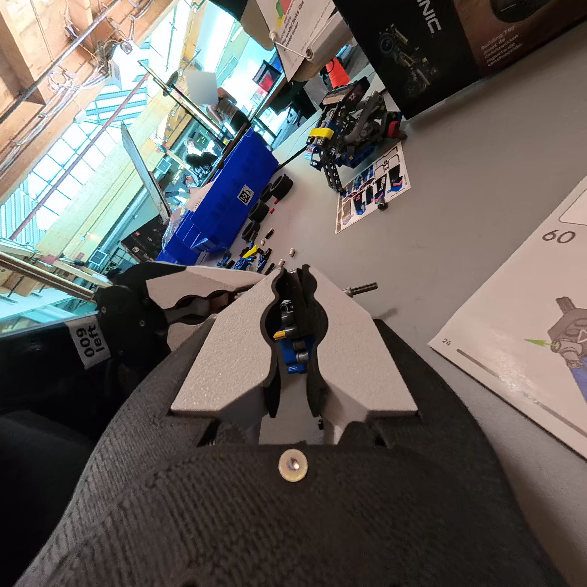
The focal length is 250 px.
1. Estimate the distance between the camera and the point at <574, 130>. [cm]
Its depth is about 12.8 centimetres.
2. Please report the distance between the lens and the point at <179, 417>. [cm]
Its depth is about 6.2 centimetres.
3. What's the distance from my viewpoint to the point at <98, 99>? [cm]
Around 455.1 centimetres.
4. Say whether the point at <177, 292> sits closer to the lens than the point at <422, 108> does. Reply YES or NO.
YES.
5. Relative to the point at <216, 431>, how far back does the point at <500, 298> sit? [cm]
It's 5.3 centimetres deeper.
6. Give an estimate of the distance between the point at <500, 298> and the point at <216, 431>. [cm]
Roughly 13.0 centimetres.
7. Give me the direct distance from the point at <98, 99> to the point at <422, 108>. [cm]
Approximately 663.3 centimetres.
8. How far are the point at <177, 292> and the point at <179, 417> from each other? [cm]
approx 13.7 centimetres
